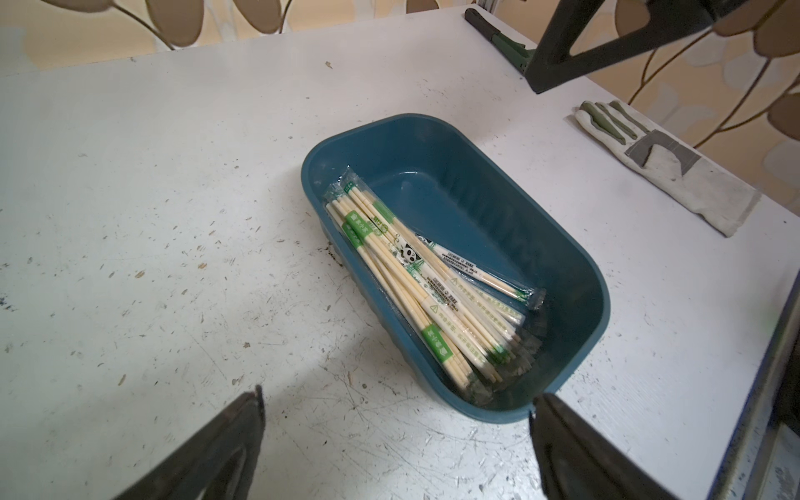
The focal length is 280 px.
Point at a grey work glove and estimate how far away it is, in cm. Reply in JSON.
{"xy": [684, 174], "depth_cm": 39.6}
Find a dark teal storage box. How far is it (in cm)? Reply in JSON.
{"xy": [418, 162], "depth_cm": 33.8}
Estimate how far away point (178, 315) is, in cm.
21.7
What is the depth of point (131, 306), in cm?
21.6
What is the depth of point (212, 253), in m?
0.247
